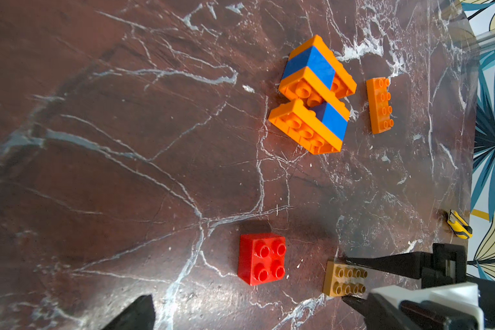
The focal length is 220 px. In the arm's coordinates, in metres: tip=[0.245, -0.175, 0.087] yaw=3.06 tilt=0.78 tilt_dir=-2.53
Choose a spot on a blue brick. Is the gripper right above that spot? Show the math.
Blue brick: at (310, 58)
Where the gripper would land: (195, 256)
Error right in the picture ≈ 0.081 m
Error up in the picture ≈ 0.141 m
Picture right, in the arm's axes = (cos(yaw), sin(yaw)) = (cos(3.06), sin(3.06)) = (-0.997, 0.082)
Picture up, in the arm's axes = (-sin(yaw), cos(yaw)) = (-0.082, -0.997)
Move = error right × picture right + error up × picture up = 0.081 × (-0.997, 0.082) + 0.141 × (-0.082, -0.997) = (-0.092, -0.134) m
Target = tip + move = (0.245, -0.175) + (-0.092, -0.134) = (0.153, -0.309) m
Distance to move = √((-0.092)² + (-0.134)²) = 0.163 m
Lined up (within 0.02 m)? 0.163 ≥ 0.02, so no
